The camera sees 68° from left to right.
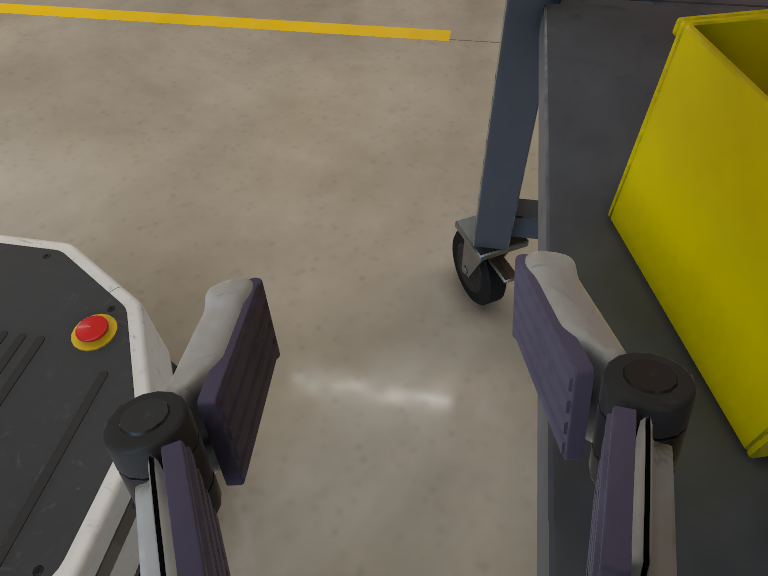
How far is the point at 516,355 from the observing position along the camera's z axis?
2.866ft

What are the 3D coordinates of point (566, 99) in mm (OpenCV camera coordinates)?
(140, -144, 432)

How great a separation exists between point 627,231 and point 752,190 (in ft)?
0.333

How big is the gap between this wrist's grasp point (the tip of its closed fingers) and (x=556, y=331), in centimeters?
4.0

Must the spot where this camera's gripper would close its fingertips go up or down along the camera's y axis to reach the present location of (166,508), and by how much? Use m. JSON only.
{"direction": "down", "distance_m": 0.023}

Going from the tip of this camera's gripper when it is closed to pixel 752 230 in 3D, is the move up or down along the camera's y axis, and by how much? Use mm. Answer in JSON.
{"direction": "up", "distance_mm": 34}

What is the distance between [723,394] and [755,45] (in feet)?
0.546

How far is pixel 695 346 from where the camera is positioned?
10.92 inches

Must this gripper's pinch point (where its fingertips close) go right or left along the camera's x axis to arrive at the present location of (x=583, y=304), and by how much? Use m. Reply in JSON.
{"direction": "right", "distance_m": 0.039}

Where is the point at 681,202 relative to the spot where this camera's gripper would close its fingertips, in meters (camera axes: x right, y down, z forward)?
(0.142, -0.052, 0.138)

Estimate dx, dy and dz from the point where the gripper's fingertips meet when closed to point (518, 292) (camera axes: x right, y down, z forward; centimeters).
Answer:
(3.1, -0.9, 0.1)

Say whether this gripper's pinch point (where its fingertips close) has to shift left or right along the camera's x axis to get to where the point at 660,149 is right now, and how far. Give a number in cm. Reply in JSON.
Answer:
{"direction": "right", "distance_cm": 13.8}

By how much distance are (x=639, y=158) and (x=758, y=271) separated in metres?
0.101

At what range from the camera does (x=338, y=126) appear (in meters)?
1.271

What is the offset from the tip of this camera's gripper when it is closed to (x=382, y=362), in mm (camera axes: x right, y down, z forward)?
(-4, 105, 735)

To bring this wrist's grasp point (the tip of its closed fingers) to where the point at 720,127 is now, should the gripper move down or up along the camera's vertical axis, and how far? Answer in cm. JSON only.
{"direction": "up", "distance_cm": 7.9}

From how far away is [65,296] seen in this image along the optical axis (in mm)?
639

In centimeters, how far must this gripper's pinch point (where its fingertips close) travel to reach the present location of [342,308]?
80.7

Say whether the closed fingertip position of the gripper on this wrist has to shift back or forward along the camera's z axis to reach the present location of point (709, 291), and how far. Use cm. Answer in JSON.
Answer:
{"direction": "forward", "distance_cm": 12.6}

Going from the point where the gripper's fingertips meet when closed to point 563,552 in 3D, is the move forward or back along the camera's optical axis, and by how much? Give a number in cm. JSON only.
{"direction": "forward", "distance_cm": 9.0}
